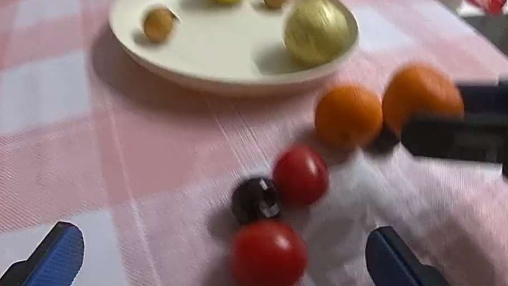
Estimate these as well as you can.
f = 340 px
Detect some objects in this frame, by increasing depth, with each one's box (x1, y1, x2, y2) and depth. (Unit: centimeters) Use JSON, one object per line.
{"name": "dark round fruit", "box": [231, 177, 281, 225], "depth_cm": 14.8}
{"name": "red cherry tomato", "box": [272, 144, 329, 206], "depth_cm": 15.7}
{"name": "small brown longan", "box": [143, 7, 177, 43], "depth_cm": 24.5}

